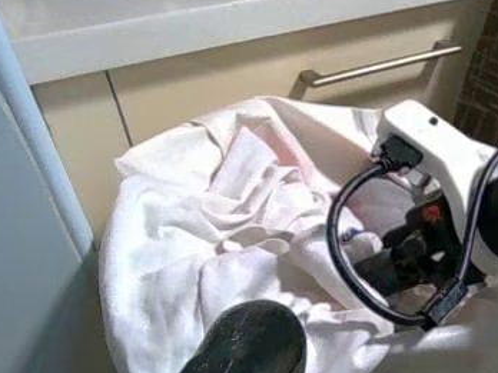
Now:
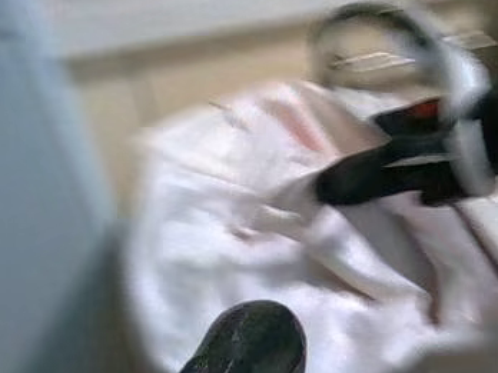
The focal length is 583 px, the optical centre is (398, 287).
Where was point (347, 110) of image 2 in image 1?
[324, 126]
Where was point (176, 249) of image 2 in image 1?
[154, 263]
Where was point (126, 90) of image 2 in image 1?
[106, 111]
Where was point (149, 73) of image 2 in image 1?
[128, 94]
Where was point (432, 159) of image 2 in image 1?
moved
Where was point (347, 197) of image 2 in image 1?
moved
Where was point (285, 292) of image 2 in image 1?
hidden
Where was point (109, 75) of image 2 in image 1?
[88, 96]
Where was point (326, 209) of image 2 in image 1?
moved
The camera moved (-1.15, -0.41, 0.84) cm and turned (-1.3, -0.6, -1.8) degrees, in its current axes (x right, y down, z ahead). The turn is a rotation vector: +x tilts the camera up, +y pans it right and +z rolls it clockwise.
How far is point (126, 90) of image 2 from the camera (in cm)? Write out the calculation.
In image 1: (106, 111)
Lens distortion: small
Without the rotation = (106, 111) rotated by (1.3, 0.6, 1.8) degrees = (117, 88)
Shift in x = 117 - 126 = -9 px, too small to triangulate
Estimated depth ≈ 48.2 cm
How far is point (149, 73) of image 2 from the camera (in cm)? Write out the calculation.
In image 1: (128, 94)
Lens distortion: small
Without the rotation = (128, 94) rotated by (1.3, 0.6, 1.8) degrees = (140, 72)
Shift in x = 140 - 149 = -9 px, too small to triangulate
Estimated depth ≈ 48.5 cm
